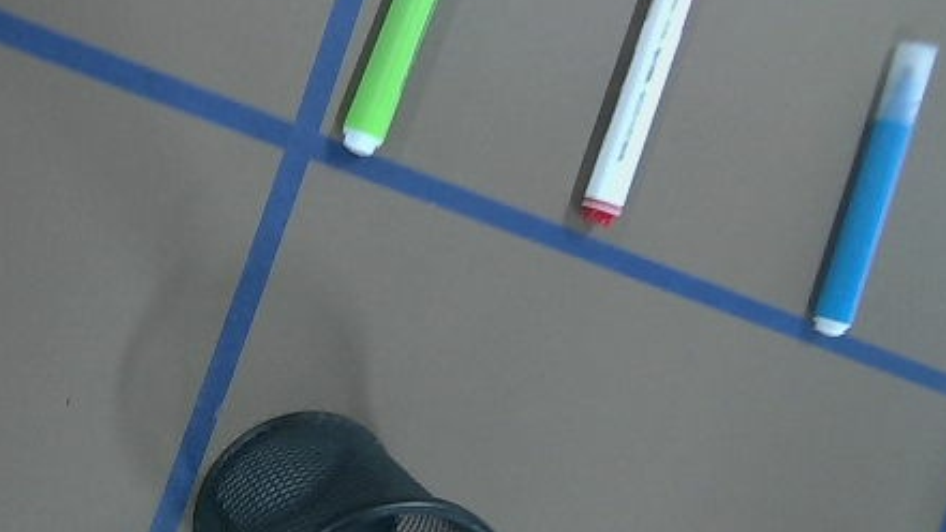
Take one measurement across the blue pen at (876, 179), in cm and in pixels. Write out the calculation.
Real size ≈ 13.7 cm
Opposite edges: (829, 336), (918, 42)
Size in the image = √((918 − 829)² + (336 − 42)²) = 307 px
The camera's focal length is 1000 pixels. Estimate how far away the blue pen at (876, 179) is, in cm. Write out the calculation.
Depth = focal length × real size / size in the image = 1000 × 13.7 / 307 = 44.6 cm
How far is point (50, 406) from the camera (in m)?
0.35
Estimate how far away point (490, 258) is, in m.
0.40
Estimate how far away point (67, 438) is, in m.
0.35
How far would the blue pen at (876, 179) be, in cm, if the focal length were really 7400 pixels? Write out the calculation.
Depth = focal length × real size / size in the image = 7400 × 13.7 / 307 = 330.2 cm
